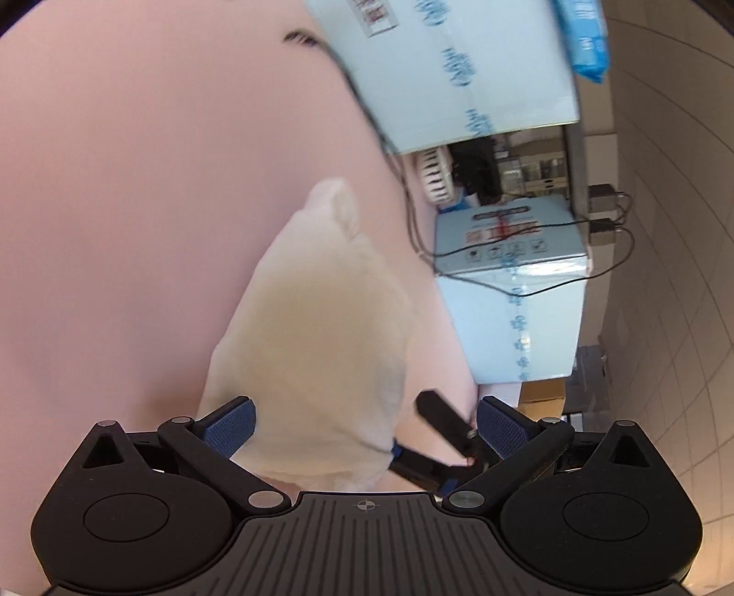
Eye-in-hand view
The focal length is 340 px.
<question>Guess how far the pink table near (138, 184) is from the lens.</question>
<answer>It's 12.4 cm away.</answer>
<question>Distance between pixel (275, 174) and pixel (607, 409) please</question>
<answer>Roughly 631.9 cm in a straight line.</answer>
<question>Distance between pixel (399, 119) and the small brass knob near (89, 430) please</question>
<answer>I don't see the small brass knob anywhere in the frame.</answer>
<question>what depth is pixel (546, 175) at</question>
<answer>It's 338.6 cm away.</answer>
